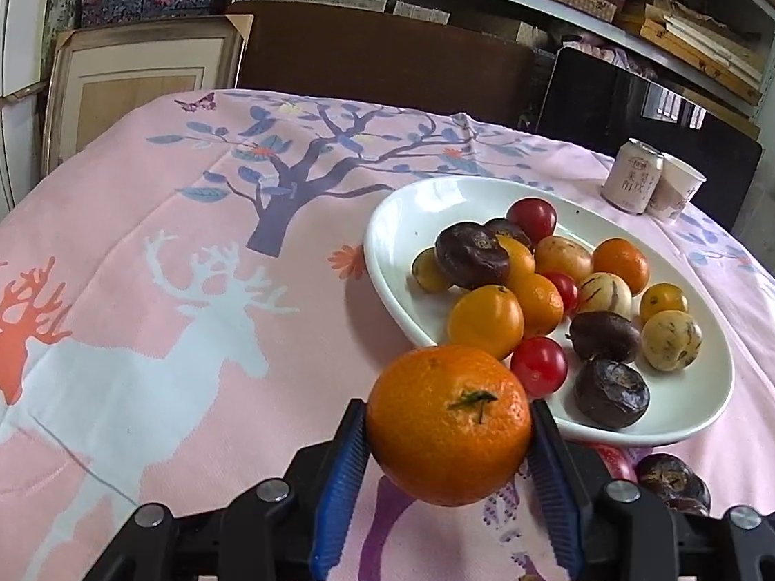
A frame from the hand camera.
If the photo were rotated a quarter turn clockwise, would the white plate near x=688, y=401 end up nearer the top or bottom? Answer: bottom
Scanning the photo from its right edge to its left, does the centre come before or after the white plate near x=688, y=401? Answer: after
